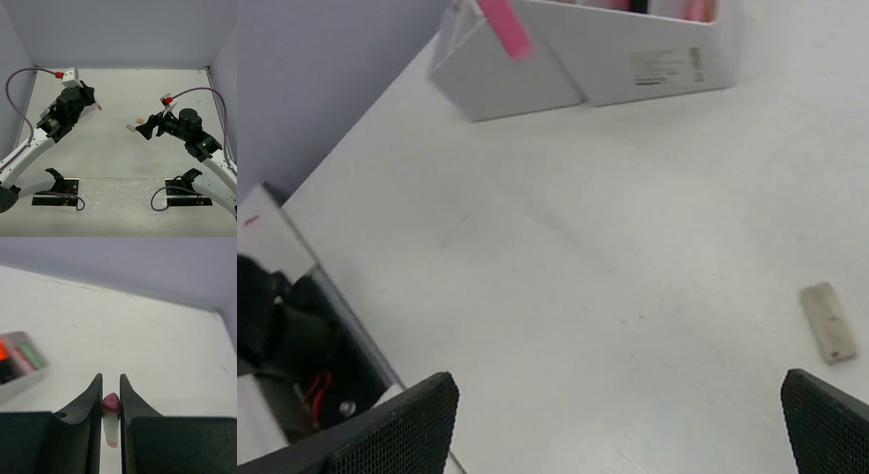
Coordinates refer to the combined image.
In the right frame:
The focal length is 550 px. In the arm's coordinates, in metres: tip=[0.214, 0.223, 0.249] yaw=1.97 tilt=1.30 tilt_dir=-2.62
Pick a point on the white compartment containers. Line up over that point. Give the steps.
White compartment containers: pixel (627, 51)
Going straight down, the gripper lands at: (773, 465)
Gap right in the image ~ -0.074 m
Gap up in the image ~ 0.326 m
Image right, in the arm's axes = (cos(yaw), sin(yaw)) = (cos(1.97), sin(1.97)) = (-0.389, 0.921)
Image up, in the arm's axes = (-sin(yaw), cos(yaw)) = (-0.921, -0.389)
Move = gap right * image right + gap up * image up = -0.074 * (-0.389, 0.921) + 0.326 * (-0.921, -0.389) = (-0.271, -0.195) m
New position = tip + move = (0.214, 0.223) + (-0.271, -0.195) = (-0.057, 0.028) m
Length of the move = sqrt((-0.271)**2 + (-0.195)**2) = 0.334 m
Already lined up (within 0.02 m)? 0.334 >= 0.02, so no
